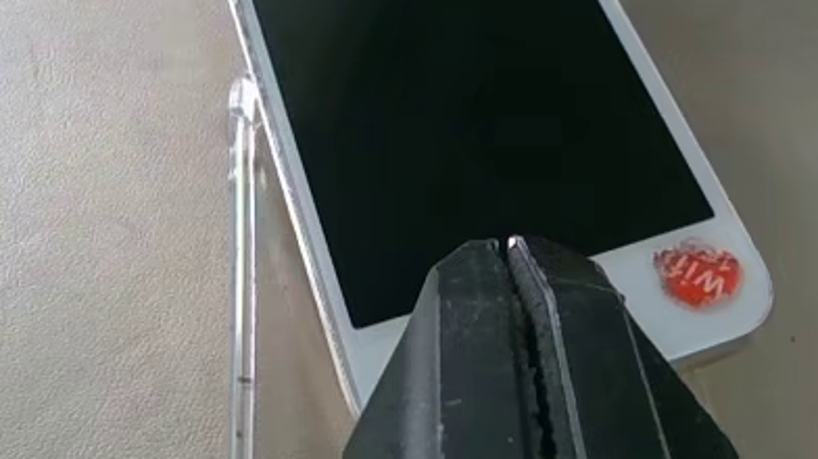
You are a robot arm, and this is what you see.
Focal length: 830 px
What's the minimum gripper opening that fits around the small red sticker?
0.011 m.
Depth estimate for the small red sticker, please.
(a) 0.061 m (b) 0.111 m
(b) 0.111 m
